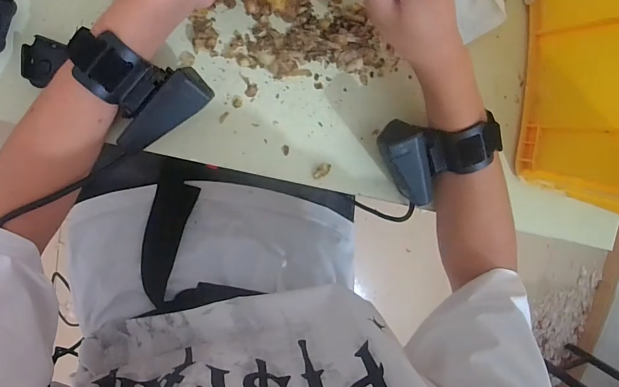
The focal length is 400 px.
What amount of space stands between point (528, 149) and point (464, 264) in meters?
0.14

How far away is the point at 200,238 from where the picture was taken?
413 millimetres

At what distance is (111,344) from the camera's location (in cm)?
35.1

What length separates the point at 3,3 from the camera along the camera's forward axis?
0.21 metres

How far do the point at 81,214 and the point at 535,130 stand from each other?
0.52 metres

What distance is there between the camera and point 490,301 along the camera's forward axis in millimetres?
298

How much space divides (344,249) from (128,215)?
0.25 m

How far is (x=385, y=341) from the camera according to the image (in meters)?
0.29

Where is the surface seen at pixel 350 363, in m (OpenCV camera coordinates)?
(0.038, 0.136, 0.302)

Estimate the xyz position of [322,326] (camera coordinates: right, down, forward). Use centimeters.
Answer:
(1.5, 11.9, 34.7)

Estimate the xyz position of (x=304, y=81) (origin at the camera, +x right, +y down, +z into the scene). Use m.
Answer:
(-0.002, -0.088, 0.309)

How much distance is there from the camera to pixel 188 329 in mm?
353

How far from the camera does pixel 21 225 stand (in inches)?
8.84

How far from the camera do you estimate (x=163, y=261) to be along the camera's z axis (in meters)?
0.38

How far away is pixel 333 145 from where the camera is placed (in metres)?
0.33

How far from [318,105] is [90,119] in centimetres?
17.4

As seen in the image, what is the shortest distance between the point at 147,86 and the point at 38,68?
10.5 cm

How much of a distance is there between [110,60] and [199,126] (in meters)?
0.10
